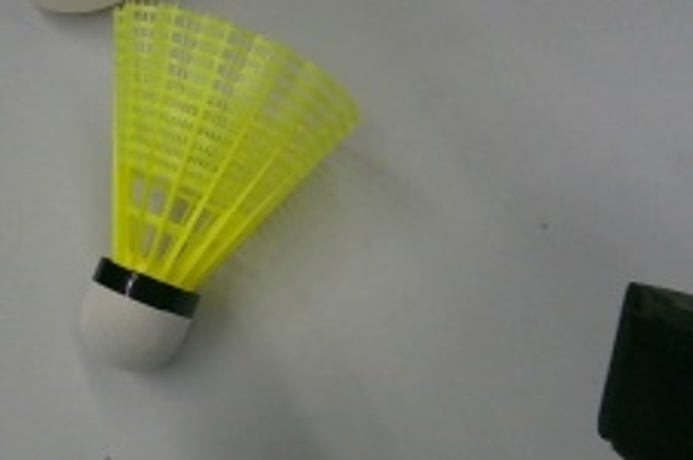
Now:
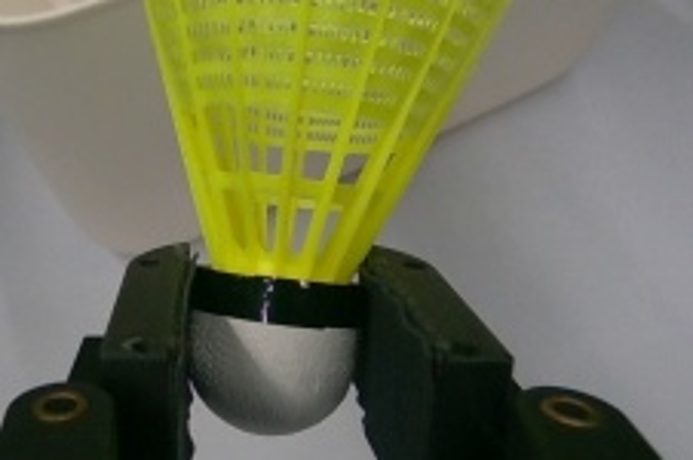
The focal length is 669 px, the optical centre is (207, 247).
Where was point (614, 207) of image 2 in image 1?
out of view
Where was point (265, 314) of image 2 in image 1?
moved
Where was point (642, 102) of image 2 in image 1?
out of view
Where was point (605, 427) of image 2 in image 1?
on the gripper
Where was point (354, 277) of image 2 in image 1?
on the gripper
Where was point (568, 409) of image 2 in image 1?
on the gripper
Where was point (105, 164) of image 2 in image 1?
out of view
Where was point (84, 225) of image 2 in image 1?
out of view
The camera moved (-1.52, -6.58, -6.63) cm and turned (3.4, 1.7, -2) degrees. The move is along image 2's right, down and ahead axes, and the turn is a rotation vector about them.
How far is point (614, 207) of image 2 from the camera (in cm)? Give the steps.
Same point in image 1: out of view, so can't triangulate
Depth by eye ≈ 27.7 cm
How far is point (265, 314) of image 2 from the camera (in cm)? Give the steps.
Same point in image 1: it moved, so can't triangulate
Depth by eye ≈ 8.6 cm
